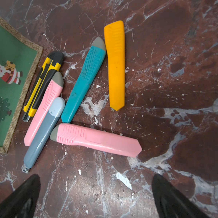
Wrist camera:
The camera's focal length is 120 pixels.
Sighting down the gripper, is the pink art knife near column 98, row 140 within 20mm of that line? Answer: no
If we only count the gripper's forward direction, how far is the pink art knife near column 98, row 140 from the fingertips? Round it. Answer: Close to 9cm.
